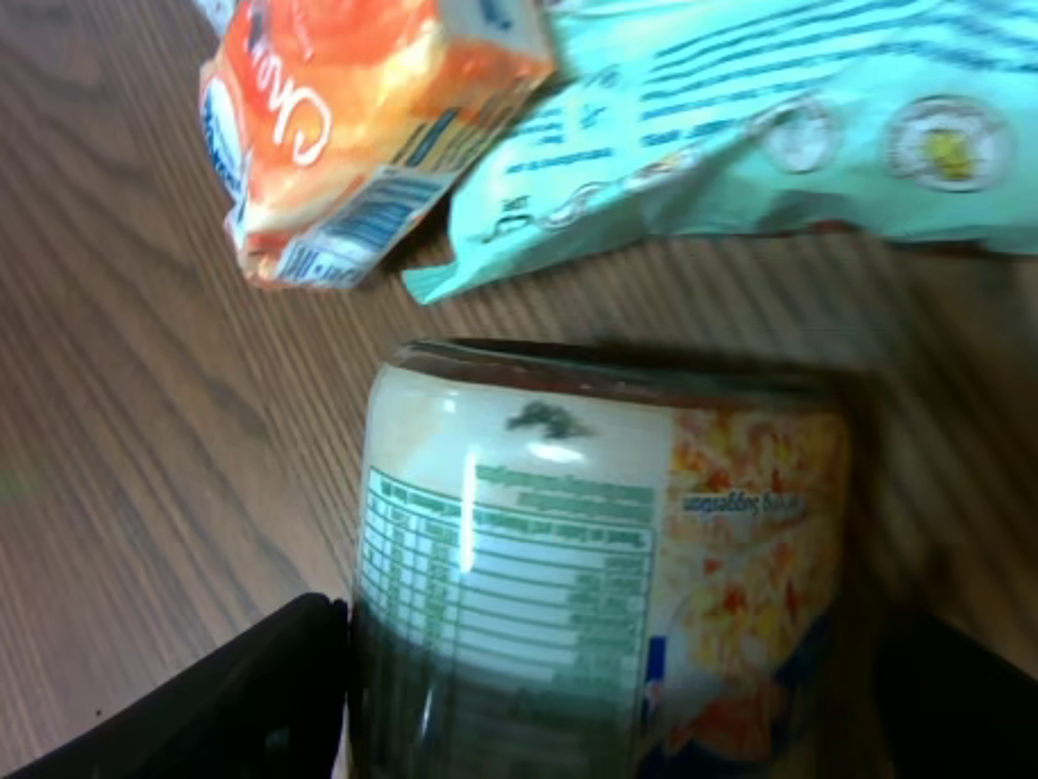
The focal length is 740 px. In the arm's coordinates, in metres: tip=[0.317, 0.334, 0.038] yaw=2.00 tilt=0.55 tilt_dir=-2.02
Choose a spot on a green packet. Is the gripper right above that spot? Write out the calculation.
Green packet: at (925, 101)
Spot straight below the gripper: (616, 637)
Error right in the picture ≈ 0.037 m
Error up in the picture ≈ 0.066 m
Picture right, in the arm's axes = (cos(yaw), sin(yaw)) = (cos(2.00), sin(2.00)) = (-0.416, 0.909)
Picture up, in the arm's axes = (-sin(yaw), cos(yaw)) = (-0.909, -0.416)
Move = error right × picture right + error up × picture up = 0.037 × (-0.416, 0.909) + 0.066 × (-0.909, -0.416) = (-0.075, 0.006) m
Goal = tip + move = (0.317, 0.334) + (-0.075, 0.006) = (0.242, 0.340) m
Length of the move = √((-0.075)² + 0.006²) = 0.075 m
Lined up (within 0.02 m)? 0.075 ≥ 0.02, so no
